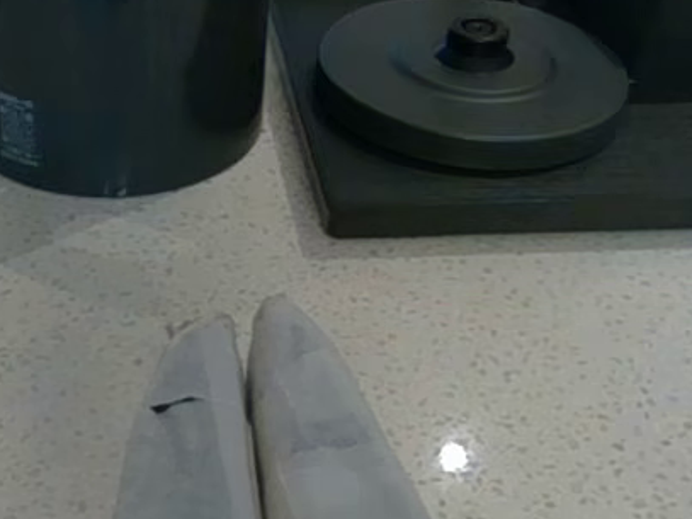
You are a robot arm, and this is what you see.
Operator: Need depth of the kettle tray at 686,188 from the camera.
Robot: 0.509 m
Operator: Guess how far the spot at pixel 272,38 is from the lens.
Robot: 0.586 m
Operator: Who's farther from the camera here, the spot at pixel 317,72 or the spot at pixel 240,244?
Robot: The spot at pixel 317,72
Operator: Check which of the spot at pixel 119,232 and the spot at pixel 522,496 is farther from the camera.
Robot: The spot at pixel 119,232
Operator: Estimate the distance from the camera to the spot at pixel 686,123.
Robot: 0.556 m
